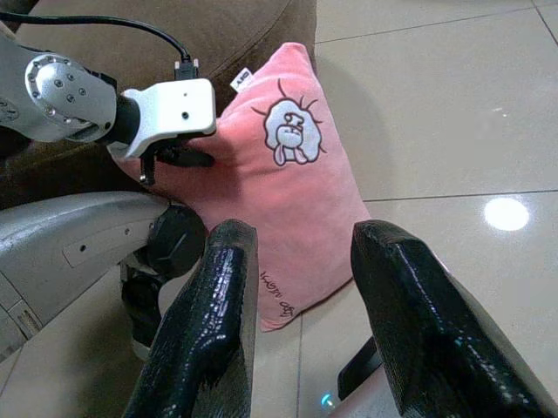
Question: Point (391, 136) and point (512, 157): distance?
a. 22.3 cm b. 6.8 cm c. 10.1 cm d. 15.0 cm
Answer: a

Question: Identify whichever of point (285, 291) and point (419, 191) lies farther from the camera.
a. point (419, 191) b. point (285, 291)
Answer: a

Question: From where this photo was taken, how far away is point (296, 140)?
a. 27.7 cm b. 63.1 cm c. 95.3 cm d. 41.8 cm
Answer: d

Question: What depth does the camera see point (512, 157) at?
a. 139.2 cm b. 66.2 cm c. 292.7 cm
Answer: b

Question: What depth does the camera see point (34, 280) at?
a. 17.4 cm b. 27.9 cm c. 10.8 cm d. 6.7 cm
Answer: b

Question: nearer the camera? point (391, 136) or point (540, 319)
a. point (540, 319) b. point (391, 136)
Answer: a

